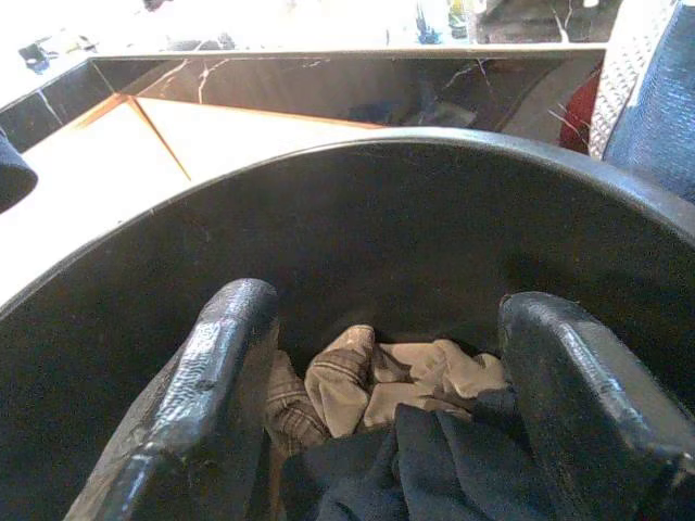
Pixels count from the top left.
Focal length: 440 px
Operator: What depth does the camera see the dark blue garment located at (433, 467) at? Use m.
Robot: 0.184 m.
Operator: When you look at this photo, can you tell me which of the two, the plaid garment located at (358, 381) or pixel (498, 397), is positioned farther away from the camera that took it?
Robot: The plaid garment located at (358, 381).
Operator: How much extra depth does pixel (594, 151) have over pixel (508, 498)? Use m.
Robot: 0.219 m.
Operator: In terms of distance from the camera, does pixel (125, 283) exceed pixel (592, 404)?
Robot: Yes.
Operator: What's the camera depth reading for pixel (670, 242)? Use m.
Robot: 0.112 m.
